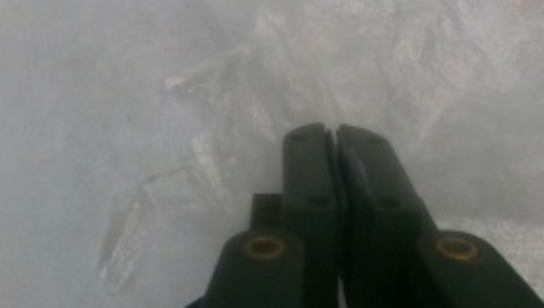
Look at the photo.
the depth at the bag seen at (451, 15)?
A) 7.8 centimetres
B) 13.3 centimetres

B

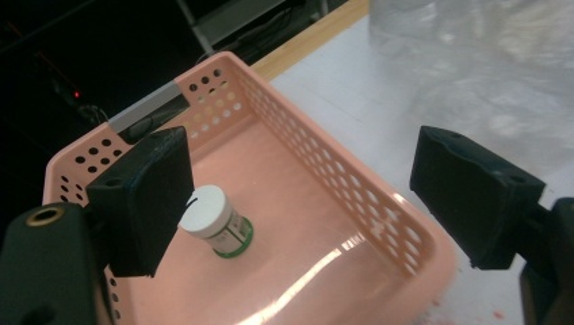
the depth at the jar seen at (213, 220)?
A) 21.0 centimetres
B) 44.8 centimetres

A

